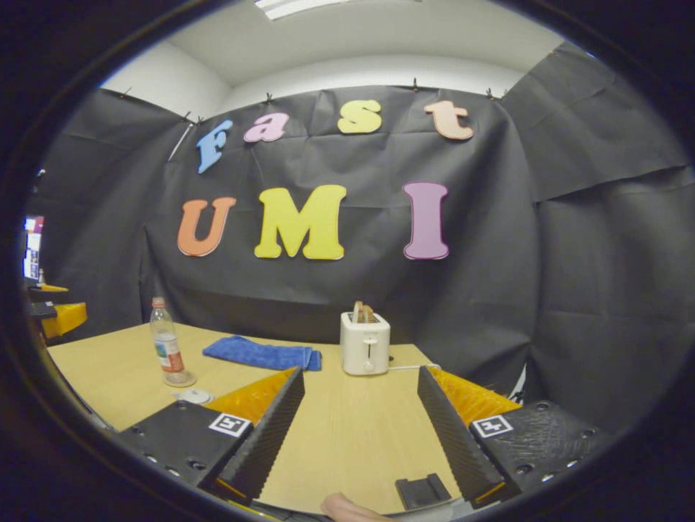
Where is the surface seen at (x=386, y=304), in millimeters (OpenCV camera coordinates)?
(142, 178, 822)

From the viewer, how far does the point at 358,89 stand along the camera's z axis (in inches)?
36.97

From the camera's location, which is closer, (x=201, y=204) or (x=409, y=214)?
(x=409, y=214)

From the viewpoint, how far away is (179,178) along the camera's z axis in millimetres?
1014

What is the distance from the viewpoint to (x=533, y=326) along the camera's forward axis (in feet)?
1.965

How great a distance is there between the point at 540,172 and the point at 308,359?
43.75 inches

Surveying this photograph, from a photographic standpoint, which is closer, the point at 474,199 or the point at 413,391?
the point at 413,391

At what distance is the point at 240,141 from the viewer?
1.009 m

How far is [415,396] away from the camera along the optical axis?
44.6 cm

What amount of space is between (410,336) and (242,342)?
0.627 m

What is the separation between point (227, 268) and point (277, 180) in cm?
47.4

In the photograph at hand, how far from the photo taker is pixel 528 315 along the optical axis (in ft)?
2.027

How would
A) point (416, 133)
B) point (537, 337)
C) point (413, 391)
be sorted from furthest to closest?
point (416, 133)
point (537, 337)
point (413, 391)

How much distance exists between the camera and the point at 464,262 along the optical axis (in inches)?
29.80

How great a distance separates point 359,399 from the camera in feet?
1.463

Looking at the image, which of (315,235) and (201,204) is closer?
(315,235)

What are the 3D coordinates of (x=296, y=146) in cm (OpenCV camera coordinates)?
(-24.6, -59.7, 94.2)

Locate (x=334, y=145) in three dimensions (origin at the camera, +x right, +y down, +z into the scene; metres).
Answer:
(-0.065, -0.577, 0.912)

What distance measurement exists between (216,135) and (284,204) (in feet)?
2.760

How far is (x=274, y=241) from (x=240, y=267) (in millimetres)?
186

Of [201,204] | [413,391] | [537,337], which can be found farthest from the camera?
[201,204]

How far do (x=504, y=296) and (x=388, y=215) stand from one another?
21.13 inches

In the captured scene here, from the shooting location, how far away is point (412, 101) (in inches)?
34.46
